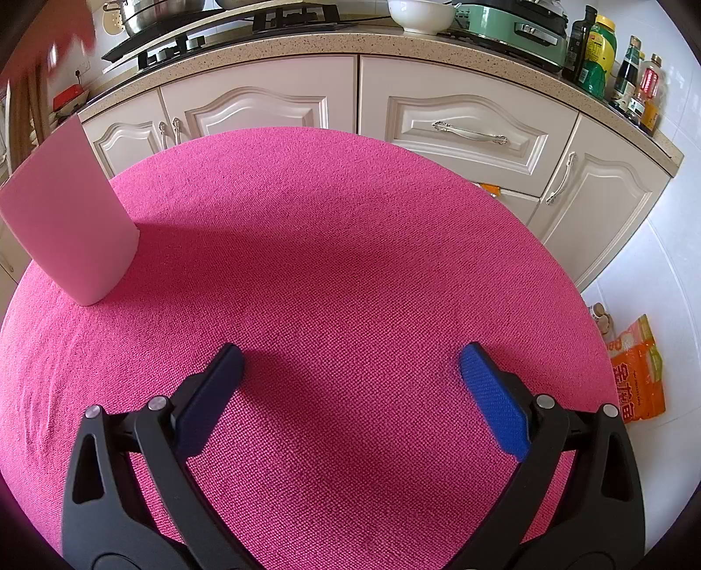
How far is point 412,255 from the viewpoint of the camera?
150 millimetres

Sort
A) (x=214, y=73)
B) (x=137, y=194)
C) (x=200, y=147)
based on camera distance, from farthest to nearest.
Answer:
1. (x=214, y=73)
2. (x=200, y=147)
3. (x=137, y=194)

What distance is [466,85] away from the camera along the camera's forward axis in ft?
1.078

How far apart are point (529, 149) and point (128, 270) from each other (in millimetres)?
598

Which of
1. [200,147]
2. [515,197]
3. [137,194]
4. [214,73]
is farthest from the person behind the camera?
[515,197]

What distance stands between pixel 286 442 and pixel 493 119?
50.8cm

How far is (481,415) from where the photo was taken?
100mm

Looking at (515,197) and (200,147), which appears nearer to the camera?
(200,147)

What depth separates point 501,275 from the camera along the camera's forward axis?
0.143m

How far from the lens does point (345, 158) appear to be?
20.6 centimetres

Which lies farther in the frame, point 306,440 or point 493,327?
point 493,327

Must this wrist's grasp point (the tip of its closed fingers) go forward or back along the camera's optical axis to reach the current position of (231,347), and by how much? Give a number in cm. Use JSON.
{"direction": "back", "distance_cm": 2.5}

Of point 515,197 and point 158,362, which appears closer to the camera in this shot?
point 158,362

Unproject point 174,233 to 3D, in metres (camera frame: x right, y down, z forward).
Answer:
(-0.126, -0.026, 0.160)

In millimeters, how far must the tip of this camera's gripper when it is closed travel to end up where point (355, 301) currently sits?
22

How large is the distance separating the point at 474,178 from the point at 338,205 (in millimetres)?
420

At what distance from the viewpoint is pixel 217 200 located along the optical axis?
0.178 metres

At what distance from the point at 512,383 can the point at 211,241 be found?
0.579 feet

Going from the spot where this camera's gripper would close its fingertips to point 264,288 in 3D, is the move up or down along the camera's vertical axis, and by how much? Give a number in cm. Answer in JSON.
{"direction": "up", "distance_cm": 2.7}

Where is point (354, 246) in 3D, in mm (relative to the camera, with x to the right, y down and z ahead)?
(1, -14, 154)

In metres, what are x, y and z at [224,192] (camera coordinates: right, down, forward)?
(-0.097, -0.059, 0.183)

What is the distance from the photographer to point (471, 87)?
1.082 ft

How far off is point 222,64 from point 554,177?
0.670m

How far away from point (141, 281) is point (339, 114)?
409 mm

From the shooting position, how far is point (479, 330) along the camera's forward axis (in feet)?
0.407

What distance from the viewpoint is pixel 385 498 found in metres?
0.080

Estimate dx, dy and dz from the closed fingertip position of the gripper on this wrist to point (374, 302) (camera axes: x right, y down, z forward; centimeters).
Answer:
(1.0, -2.1, 0.5)
